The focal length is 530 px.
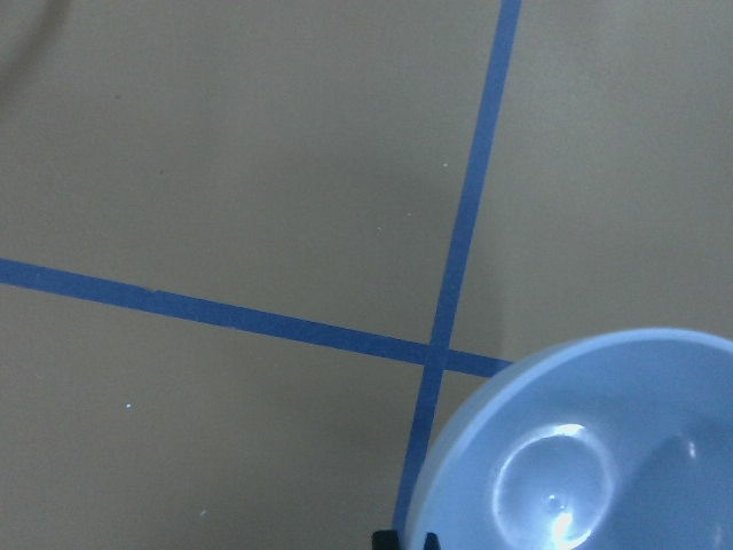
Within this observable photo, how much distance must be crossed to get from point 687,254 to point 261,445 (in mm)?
234

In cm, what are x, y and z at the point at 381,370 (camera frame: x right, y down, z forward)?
(0.7, 4.3, 24.5)

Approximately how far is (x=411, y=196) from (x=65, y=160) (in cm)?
14.9

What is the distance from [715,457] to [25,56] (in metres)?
0.304

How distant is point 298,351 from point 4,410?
4.75 inches

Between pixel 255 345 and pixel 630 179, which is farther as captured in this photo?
pixel 630 179

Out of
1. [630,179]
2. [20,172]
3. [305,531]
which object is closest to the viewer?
[20,172]

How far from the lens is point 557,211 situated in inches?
10.32

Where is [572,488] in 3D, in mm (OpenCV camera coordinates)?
(78, 80, 201)

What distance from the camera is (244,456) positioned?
0.233 metres

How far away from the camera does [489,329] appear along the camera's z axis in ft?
0.838

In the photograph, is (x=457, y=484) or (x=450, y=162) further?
(x=450, y=162)

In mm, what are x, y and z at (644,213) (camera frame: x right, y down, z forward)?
(142, -33, 271)

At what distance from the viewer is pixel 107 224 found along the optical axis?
22.2 cm

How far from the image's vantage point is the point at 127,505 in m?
0.224

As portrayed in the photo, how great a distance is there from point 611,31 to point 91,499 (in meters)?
0.325

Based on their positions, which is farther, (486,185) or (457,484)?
(486,185)

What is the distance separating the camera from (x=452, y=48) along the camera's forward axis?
252 millimetres

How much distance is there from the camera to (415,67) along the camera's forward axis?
0.248 metres

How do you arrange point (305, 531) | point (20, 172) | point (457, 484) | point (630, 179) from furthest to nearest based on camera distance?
point (630, 179), point (305, 531), point (20, 172), point (457, 484)

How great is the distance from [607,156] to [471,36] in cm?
9.0

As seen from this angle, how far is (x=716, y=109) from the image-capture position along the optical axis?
279 millimetres

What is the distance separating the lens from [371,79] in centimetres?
24.4
